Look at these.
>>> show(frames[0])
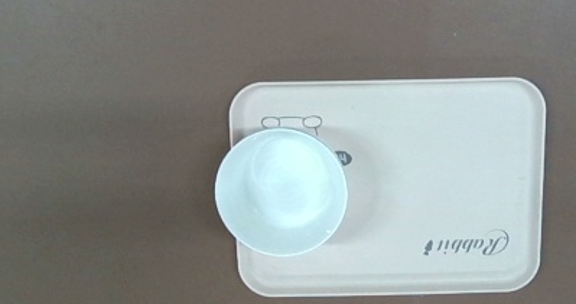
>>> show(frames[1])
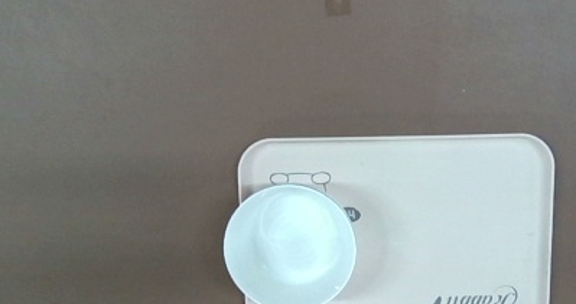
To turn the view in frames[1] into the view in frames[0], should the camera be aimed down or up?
Down
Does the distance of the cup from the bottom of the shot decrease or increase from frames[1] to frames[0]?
Increase
